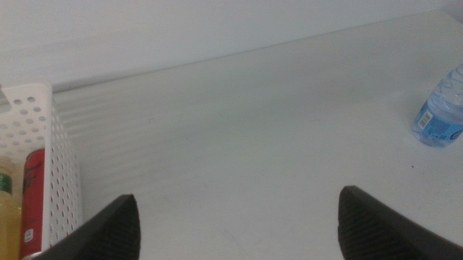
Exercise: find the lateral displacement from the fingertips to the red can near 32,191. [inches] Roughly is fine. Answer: 9 in left
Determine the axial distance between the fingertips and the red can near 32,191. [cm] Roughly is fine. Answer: 24 cm
